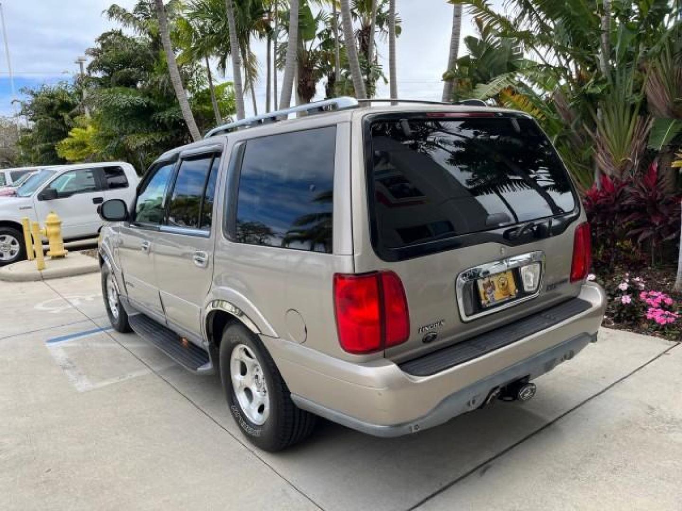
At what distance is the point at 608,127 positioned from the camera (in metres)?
6.37

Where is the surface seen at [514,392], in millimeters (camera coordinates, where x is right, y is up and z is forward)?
(927, -732, 2836)

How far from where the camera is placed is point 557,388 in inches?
146

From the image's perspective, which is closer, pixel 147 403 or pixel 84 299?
pixel 147 403

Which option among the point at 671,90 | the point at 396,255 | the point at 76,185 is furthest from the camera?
the point at 76,185

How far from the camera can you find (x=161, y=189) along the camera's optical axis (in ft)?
13.7

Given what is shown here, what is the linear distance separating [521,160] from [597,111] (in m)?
4.61

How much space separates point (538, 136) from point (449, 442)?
1920 millimetres

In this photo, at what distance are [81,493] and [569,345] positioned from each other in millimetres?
2774

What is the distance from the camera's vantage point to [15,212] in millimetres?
10539

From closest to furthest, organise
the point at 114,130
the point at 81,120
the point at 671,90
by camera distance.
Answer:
the point at 671,90
the point at 114,130
the point at 81,120

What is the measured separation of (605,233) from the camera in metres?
5.79

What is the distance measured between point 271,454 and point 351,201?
1.65 meters

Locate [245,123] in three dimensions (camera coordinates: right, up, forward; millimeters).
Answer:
(-630, 869, 3488)

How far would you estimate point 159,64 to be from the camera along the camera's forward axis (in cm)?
1867

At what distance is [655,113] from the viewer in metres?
6.11

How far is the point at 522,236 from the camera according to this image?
2.80 m

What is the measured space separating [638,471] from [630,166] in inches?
182

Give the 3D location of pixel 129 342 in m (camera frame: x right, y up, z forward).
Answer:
(-2.12, -0.87, 5.32)

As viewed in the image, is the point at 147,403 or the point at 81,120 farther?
the point at 81,120

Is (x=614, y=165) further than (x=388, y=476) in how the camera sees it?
Yes

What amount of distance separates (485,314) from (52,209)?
10616 mm

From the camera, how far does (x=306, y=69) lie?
1642 cm
